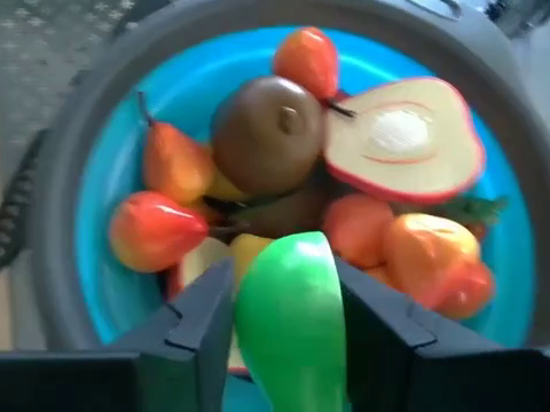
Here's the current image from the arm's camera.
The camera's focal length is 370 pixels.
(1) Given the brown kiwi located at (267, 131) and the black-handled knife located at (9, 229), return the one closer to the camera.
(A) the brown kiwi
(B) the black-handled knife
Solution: (A) the brown kiwi
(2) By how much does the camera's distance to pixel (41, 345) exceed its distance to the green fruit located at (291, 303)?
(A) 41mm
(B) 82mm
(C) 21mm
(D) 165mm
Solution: (B) 82mm
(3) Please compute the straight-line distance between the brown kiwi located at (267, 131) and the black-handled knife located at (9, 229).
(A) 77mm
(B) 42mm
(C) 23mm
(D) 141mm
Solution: (D) 141mm
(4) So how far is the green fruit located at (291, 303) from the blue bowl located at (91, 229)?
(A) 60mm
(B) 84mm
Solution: (B) 84mm
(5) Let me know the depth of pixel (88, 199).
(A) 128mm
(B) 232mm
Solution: (A) 128mm
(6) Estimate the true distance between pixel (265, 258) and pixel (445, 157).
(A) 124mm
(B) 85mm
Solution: (B) 85mm
